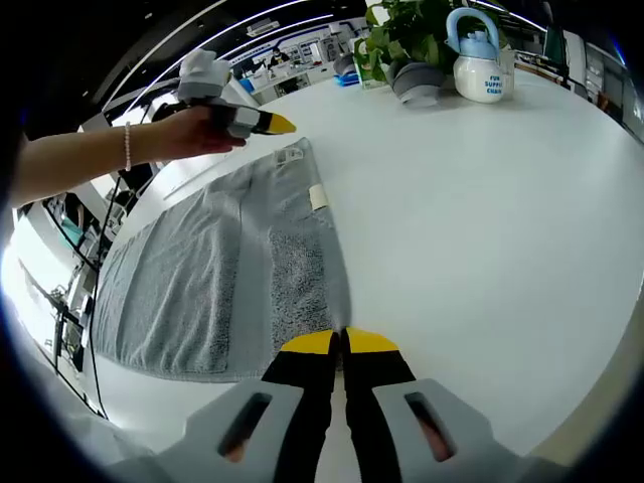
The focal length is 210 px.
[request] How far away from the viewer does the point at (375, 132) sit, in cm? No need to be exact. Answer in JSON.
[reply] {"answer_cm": 28}
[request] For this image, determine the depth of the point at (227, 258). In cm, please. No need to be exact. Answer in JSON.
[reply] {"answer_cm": 20}
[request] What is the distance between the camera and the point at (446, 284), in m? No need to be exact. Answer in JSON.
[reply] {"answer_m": 0.12}
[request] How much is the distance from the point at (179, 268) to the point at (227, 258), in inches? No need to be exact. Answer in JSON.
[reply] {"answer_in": 4}
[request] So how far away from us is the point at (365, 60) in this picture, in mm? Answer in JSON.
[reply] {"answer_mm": 430}
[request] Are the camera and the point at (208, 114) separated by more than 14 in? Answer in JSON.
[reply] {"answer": false}
